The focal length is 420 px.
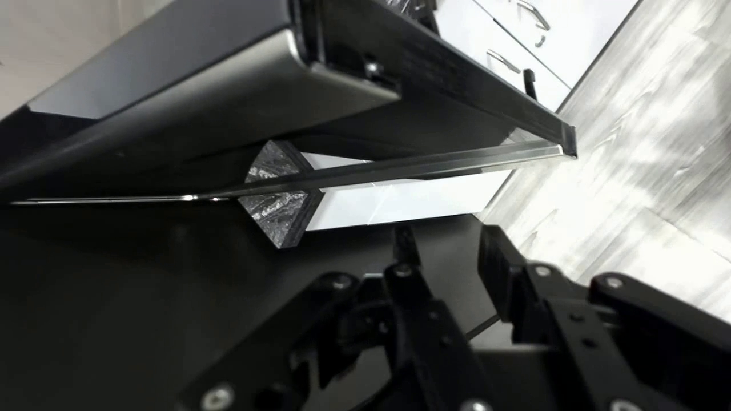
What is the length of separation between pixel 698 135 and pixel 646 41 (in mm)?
264

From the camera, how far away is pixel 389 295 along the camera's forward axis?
0.378ft

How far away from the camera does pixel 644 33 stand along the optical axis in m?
1.045

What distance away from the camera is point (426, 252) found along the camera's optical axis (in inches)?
36.19

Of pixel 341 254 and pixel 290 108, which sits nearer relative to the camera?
pixel 290 108

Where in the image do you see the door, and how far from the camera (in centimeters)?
(451,122), 21.7 centimeters

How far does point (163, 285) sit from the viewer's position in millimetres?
454

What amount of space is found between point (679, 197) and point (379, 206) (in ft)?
2.577

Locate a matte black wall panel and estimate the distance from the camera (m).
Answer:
[143, 303], 0.423 m

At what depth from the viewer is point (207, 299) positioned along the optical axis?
469 millimetres

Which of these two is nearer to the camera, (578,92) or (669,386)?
(669,386)

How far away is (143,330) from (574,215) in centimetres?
109.3

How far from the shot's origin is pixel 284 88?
0.108 metres

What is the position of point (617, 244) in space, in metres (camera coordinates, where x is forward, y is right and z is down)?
(1.104, 0.656, 0.100)

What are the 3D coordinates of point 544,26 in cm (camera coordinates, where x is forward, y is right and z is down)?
(74.4, 31.2, -32.0)

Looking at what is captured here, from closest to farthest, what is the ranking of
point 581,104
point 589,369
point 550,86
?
1. point 589,369
2. point 550,86
3. point 581,104

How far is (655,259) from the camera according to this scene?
106.0 centimetres

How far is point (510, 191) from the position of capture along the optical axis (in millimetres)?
1251

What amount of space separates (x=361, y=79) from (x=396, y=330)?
0.066 m
